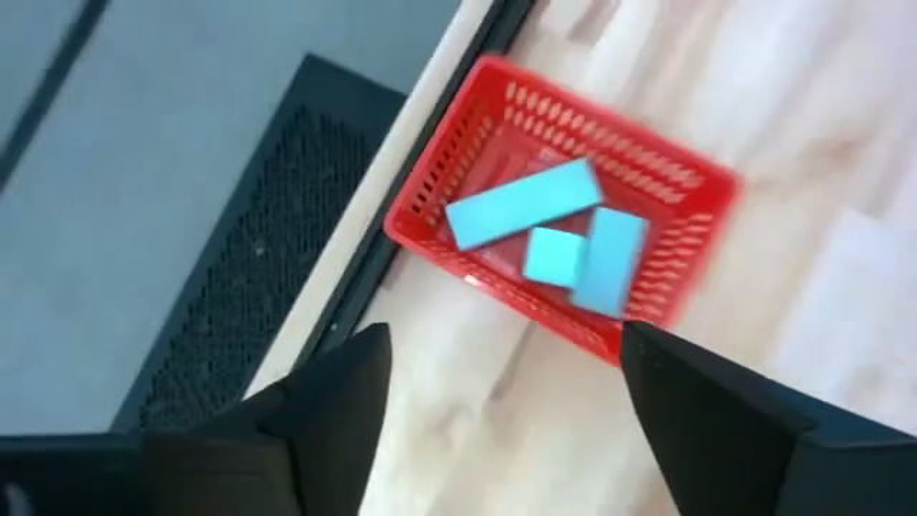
So is the light blue cube @ (555, 245) left of the fingers, or right of them?
right

Is the gripper going to be short of the light blue cube @ (555, 245) even after moving 90 millimeters in the direction it points? True or false?
true

